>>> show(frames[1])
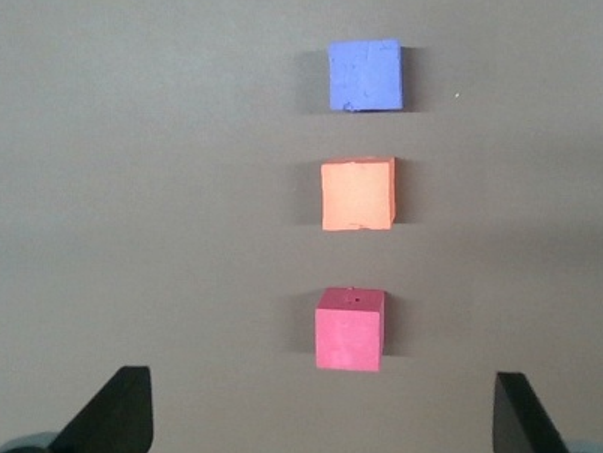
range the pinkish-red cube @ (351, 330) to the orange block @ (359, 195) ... 12.8 cm
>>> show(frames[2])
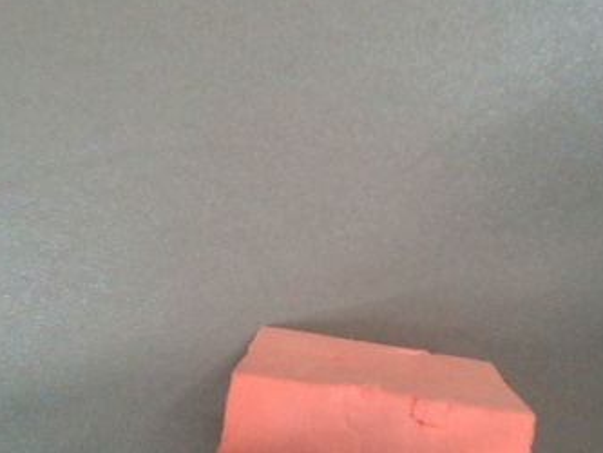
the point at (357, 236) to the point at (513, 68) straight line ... 5.9 cm
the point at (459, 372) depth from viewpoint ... 16.2 cm
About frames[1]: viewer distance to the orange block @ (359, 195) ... 51.5 cm
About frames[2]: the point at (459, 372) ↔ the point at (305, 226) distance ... 5.6 cm
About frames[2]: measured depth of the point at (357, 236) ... 18.6 cm
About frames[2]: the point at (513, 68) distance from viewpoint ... 18.2 cm
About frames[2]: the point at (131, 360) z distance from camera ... 19.2 cm
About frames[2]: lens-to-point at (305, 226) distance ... 18.8 cm
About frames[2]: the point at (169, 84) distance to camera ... 19.1 cm
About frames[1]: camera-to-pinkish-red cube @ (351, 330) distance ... 54.6 cm
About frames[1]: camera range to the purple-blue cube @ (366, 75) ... 49.2 cm
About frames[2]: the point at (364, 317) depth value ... 18.6 cm
